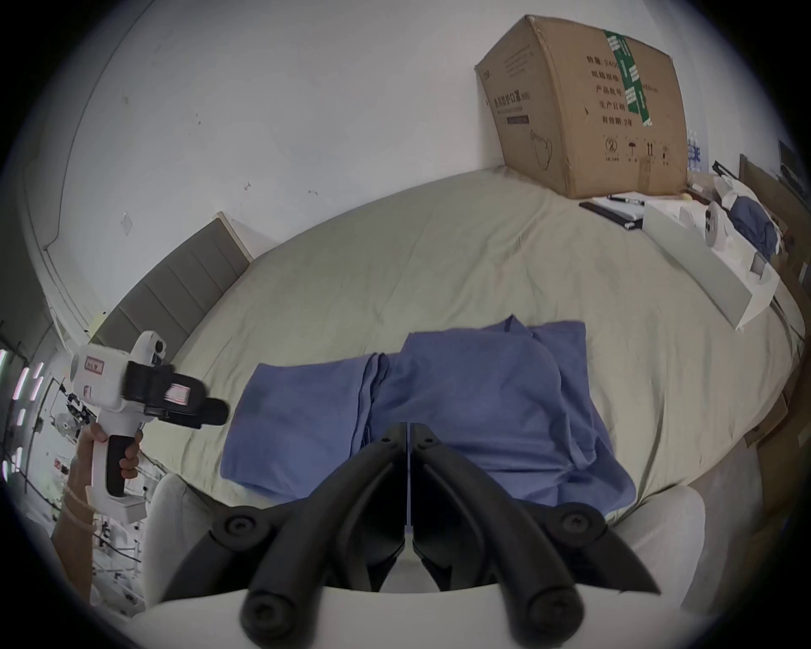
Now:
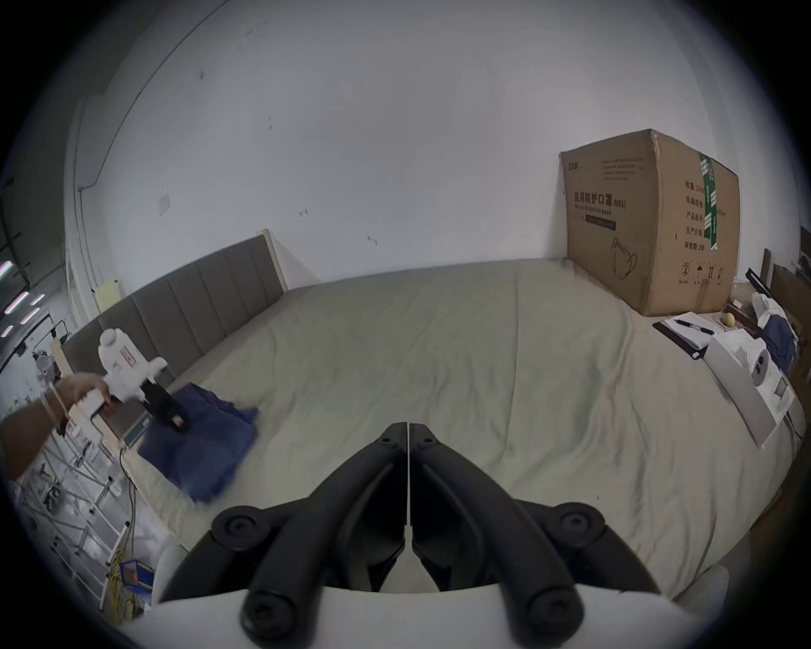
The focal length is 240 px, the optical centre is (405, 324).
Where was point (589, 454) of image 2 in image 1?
[458, 320]
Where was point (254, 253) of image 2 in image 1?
[214, 237]
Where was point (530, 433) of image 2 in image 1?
[402, 308]
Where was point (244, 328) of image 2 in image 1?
[218, 302]
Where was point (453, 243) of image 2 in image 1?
[386, 175]
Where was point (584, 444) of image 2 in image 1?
[455, 311]
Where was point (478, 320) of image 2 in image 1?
[391, 233]
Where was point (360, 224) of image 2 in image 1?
[298, 182]
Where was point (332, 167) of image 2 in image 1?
[261, 140]
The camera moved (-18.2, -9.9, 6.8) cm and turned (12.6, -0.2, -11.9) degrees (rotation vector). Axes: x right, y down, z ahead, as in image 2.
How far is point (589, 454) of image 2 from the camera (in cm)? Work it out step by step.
Same point in image 1: (458, 320)
Lens distortion: too large to triangulate
Estimated depth ~ 22.6 cm
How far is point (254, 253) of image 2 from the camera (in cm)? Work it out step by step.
Same point in image 1: (214, 237)
Lens distortion: too large to triangulate
Estimated depth ~ 103.4 cm
